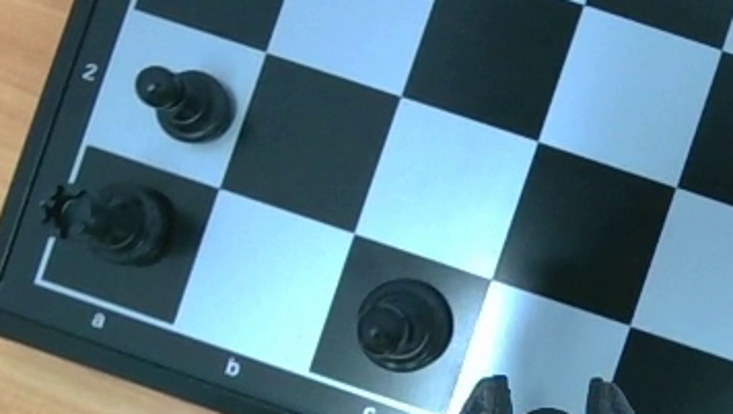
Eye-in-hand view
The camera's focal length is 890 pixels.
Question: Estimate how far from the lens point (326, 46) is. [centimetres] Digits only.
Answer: 20.6

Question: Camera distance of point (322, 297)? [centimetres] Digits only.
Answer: 19.9

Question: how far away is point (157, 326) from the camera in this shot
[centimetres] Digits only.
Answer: 20.7

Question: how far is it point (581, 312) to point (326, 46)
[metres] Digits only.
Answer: 0.081

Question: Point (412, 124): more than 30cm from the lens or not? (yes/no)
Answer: No

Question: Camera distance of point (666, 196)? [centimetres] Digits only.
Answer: 18.5

